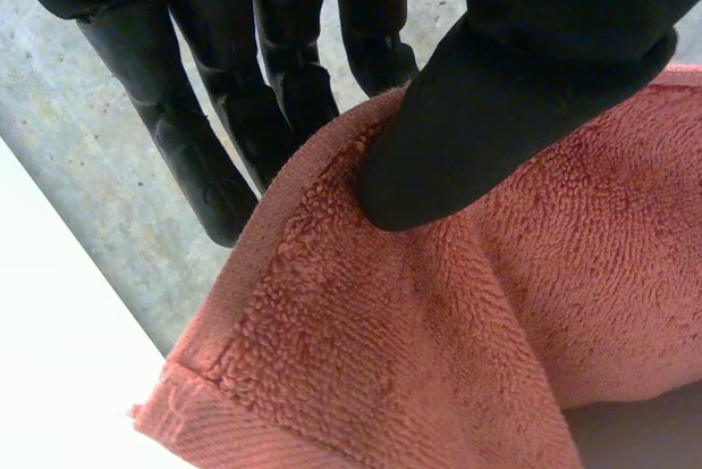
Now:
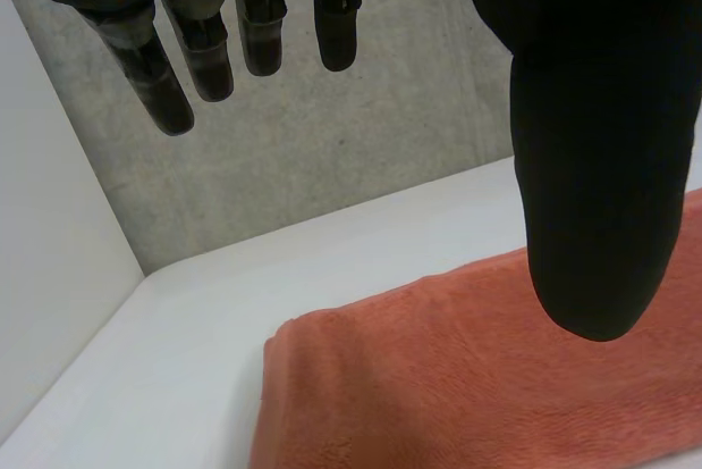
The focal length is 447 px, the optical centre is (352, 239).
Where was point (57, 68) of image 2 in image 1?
[144, 313]
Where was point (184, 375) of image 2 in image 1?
out of view
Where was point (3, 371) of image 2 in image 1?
out of view
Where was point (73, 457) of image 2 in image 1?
out of view
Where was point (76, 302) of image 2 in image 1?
out of view
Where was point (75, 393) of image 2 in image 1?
out of view
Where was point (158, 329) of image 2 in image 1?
out of view
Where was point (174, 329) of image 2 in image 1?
out of view
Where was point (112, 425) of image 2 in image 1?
out of view
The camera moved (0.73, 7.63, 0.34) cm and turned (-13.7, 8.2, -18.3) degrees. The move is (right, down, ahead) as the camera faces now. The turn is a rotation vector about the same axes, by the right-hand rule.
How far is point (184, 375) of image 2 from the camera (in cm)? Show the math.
In image 1: out of view, so can't triangulate
Estimated depth ≈ 36.9 cm
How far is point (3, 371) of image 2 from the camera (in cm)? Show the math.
In image 1: out of view, so can't triangulate
Estimated depth ≈ 38.5 cm
